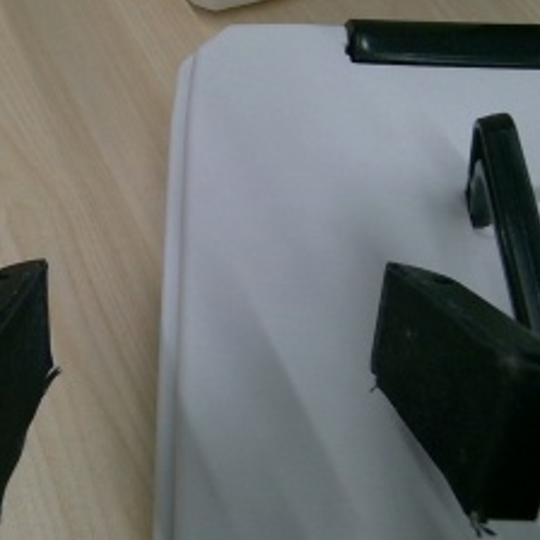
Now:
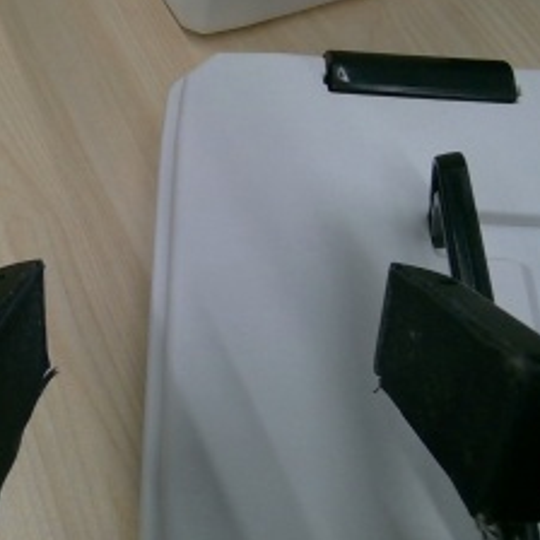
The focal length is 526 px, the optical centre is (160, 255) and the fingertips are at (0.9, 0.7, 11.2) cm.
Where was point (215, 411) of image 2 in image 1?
[229, 408]
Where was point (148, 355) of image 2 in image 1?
[159, 350]
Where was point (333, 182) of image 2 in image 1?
[359, 158]
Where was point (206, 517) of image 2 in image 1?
[223, 526]
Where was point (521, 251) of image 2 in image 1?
out of view
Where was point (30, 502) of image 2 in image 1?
[34, 509]
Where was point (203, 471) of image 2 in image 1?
[220, 475]
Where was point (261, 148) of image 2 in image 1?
[279, 124]
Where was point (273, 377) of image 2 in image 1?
[294, 372]
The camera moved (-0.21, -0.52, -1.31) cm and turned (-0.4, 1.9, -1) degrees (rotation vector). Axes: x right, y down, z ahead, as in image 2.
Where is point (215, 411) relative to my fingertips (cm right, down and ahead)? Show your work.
Same point in image 1: (229, 408)
Lens distortion: small
Corrected for the turn = (229, 408) rotated by (0.4, -1.9, 1) degrees = (209, 404)
Disparity in y = 404 - 411 = -7 px, too small to triangulate
Estimated depth: about 14.7 cm
Right of the camera = (x - centre x) * depth / focal length = (215 - 160) * 14.7 / 526 = 1.5 cm
Down from the camera = (y - centre y) * depth / focal length = (411 - 255) * 14.7 / 526 = 4.4 cm
From the fingertips = (right, down, depth) - fingertips = (1.5, 4.4, 14.7) - (0.9, 0.7, 11.2) = (0.6, 3.7, 3.5) cm
Is that point where the fingertips would close? no
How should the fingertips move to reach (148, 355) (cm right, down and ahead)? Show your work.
Same point in image 1: (159, 350)
Lens distortion: small
Corrected for the turn = (159, 350) rotated by (0.4, -1.9, 1) degrees = (140, 346)
Disparity in y = 346 - 355 = -9 px, too small to triangulate
Estimated depth: about 16.5 cm
Right of the camera = (x - centre x) * depth / focal length = (148 - 160) * 16.5 / 526 = -0.4 cm
Down from the camera = (y - centre y) * depth / focal length = (355 - 255) * 16.5 / 526 = 3.1 cm
From the fingertips = (right, down, depth) - fingertips = (-0.4, 3.1, 16.5) - (0.9, 0.7, 11.2) = (-1.3, 2.4, 5.3) cm
Is that point where the fingertips would close? no
